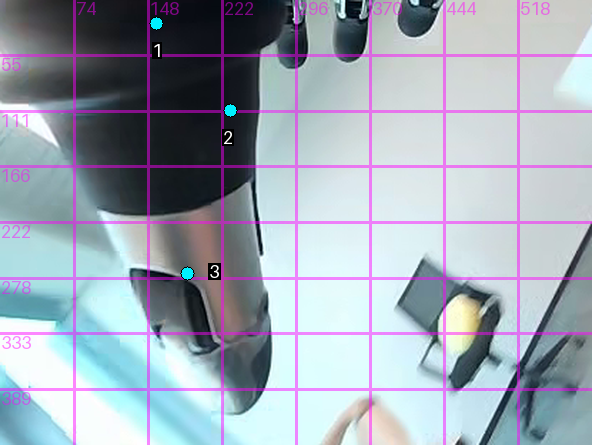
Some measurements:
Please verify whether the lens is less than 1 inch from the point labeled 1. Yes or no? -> No
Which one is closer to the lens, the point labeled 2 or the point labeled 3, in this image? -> The point labeled 2
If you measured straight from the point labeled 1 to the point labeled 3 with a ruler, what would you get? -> 3.1 inches
